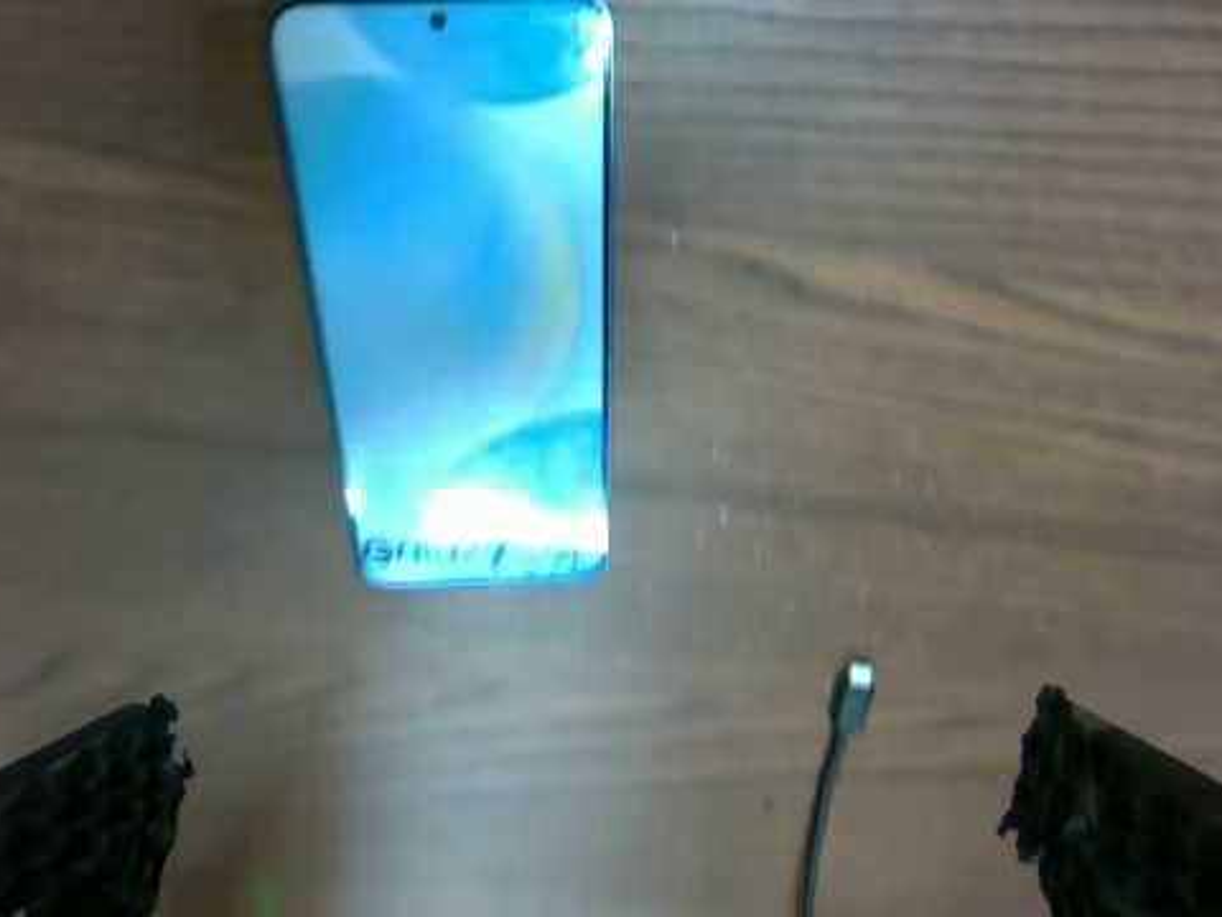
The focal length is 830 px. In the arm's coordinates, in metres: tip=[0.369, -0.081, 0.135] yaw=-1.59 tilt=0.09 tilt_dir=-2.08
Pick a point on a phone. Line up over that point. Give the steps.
Phone: pixel (446, 284)
Where the gripper would land: (527, 342)
Offset right in the image ≈ -0.019 m
Offset up in the image ≈ 0.016 m
Image right, in the arm's axes = (cos(yaw), sin(yaw)) = (cos(-1.59), sin(-1.59)) = (-0.019, -1.000)
Image up, in the arm's axes = (-sin(yaw), cos(yaw)) = (1.000, -0.019)
Move = offset right · image right + offset up · image up = -0.019 · (-0.019, -1.000) + 0.016 · (1.000, -0.019) = (0.016, 0.019) m
Goal = tip + move = (0.369, -0.081) + (0.016, 0.019) = (0.385, -0.062) m
Length of the move = √(0.016² + 0.019²) = 0.025 m
Lined up to begin with (within 0.02 m)? 0.025 ≥ 0.02, so no
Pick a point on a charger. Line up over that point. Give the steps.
Charger: pixel (831, 775)
Where the gripper would land: (527, 342)
Offset right in the image ≈ 0.114 m
Offset up in the image ≈ -0.183 m
Image right, in the arm's axes = (cos(yaw), sin(yaw)) = (cos(-1.59), sin(-1.59)) = (-0.019, -1.000)
Image up, in the arm's axes = (-sin(yaw), cos(yaw)) = (1.000, -0.019)
Move = offset right · image right + offset up · image up = 0.114 · (-0.019, -1.000) + (-0.183) · (1.000, -0.019) = (-0.185, -0.111) m
Goal = tip + move = (0.369, -0.081) + (-0.185, -0.111) = (0.184, -0.192) m
Length of the move = √((-0.185)² + (-0.111)²) = 0.216 m
Lined up to begin with (within 0.02 m)? 0.216 ≥ 0.02, so no
